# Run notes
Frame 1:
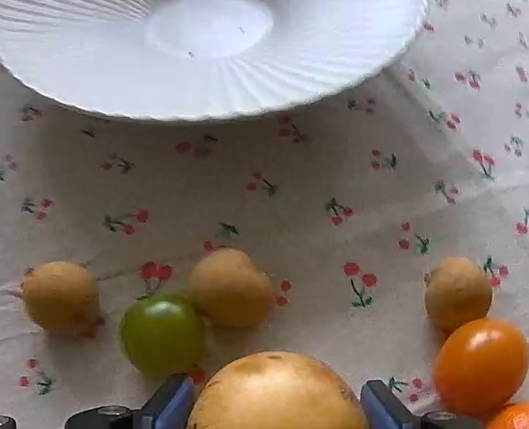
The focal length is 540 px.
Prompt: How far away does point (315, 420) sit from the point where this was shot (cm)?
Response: 12.0 cm

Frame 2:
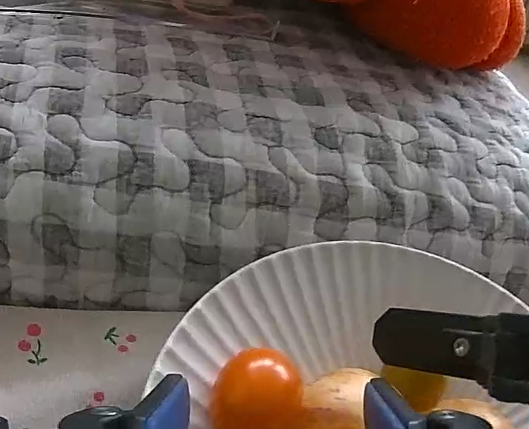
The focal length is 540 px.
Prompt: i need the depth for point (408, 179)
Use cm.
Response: 26.4 cm

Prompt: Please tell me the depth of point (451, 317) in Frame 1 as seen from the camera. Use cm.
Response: 17.8 cm

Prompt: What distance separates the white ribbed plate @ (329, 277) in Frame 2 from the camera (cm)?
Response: 22.8 cm

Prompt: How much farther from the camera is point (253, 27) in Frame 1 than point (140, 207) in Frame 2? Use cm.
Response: 5.3 cm

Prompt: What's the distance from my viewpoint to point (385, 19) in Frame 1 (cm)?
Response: 23.3 cm

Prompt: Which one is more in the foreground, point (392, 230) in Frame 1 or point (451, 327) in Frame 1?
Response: point (451, 327) in Frame 1

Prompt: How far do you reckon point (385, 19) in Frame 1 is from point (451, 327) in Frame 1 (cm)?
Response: 14.1 cm

